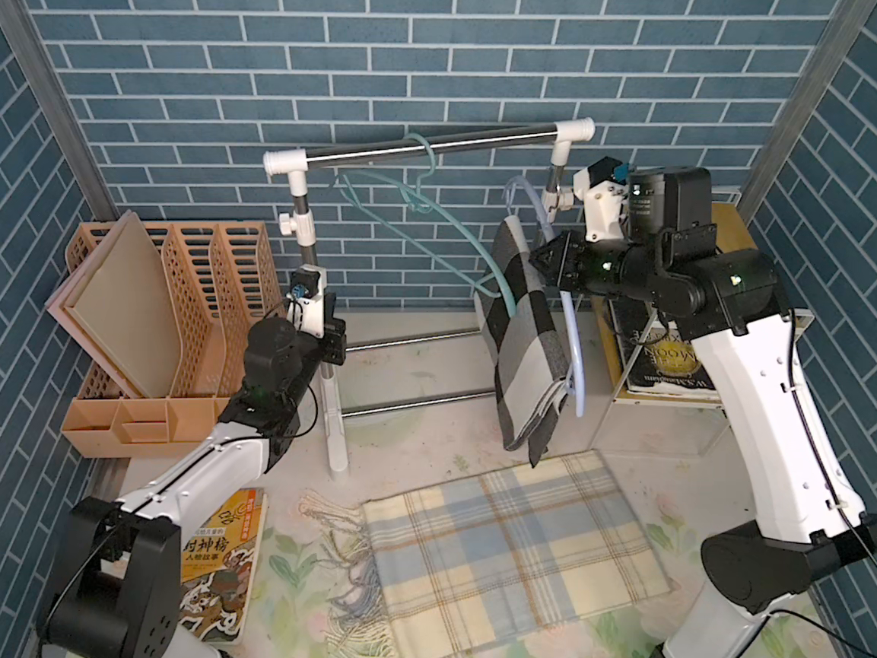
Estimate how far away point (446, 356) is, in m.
1.16
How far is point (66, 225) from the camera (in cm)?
95.8
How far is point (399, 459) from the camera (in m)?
1.01
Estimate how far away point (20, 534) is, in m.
0.83
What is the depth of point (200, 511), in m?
0.52
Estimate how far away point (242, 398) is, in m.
0.69
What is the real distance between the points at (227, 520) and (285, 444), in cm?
31.9
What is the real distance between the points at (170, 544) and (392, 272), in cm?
83.5
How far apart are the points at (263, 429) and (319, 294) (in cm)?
19.3
